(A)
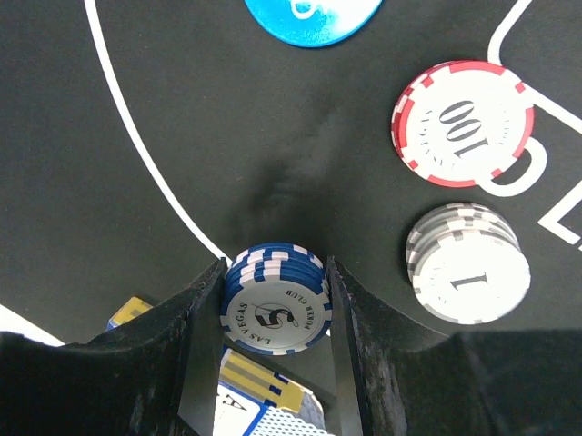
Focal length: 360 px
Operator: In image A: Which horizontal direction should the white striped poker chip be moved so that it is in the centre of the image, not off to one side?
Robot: left
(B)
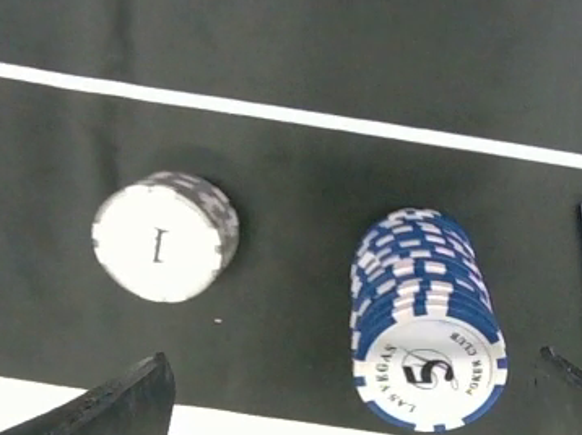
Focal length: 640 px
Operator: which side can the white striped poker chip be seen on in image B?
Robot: right
